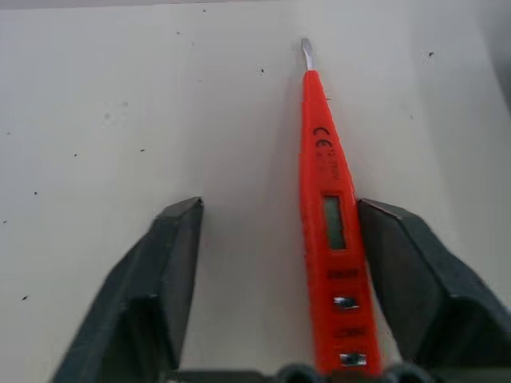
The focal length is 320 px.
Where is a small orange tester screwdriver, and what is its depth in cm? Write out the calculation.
Position in the image: (339, 293)
Edge pixels: (301, 210), (356, 204)
Apparent span = √((356 − 301)² + (210 − 204)²) = 55 px
Actual span ≈ 1.6 cm
Distance from the camera = focal length × actual span ÷ apparent span = 320 × 1.6 ÷ 55 = 9.3 cm
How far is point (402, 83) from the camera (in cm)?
12.2
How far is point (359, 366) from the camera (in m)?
0.08
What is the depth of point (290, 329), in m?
0.09
